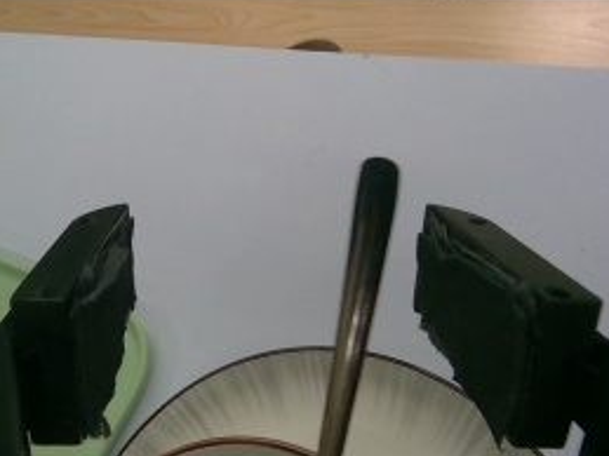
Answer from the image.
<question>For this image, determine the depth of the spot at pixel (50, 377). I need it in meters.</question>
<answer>Approx. 0.067 m</answer>
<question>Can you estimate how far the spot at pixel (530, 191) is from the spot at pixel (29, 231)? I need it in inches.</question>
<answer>Approx. 11.7 in</answer>
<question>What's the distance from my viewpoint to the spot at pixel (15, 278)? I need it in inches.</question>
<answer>Approx. 11.5 in</answer>
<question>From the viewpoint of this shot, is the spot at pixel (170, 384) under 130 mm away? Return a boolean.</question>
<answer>False</answer>
